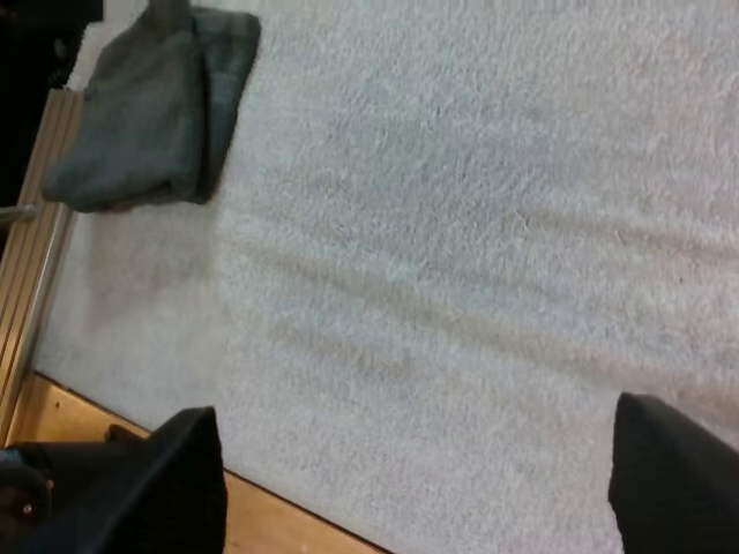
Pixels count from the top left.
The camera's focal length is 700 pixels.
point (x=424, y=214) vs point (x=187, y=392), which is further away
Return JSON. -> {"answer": "point (x=187, y=392)"}
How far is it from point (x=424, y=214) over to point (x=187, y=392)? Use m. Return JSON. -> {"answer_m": 0.233}
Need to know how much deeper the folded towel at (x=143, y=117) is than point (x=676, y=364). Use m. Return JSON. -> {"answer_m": 0.230}
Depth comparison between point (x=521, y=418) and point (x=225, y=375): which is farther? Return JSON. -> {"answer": "point (x=225, y=375)"}
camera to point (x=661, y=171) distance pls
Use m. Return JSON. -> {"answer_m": 0.356}
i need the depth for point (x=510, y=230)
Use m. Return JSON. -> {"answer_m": 0.400}
